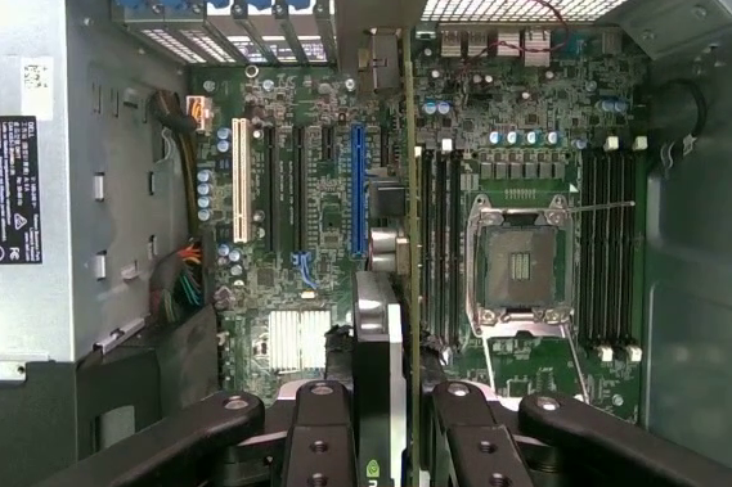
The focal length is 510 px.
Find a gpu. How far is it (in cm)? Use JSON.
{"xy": [382, 396], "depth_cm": 11.9}
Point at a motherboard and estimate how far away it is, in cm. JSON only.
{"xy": [513, 138], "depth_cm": 35.1}
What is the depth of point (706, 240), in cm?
29.7
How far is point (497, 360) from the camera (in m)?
0.365
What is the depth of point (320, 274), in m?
0.363
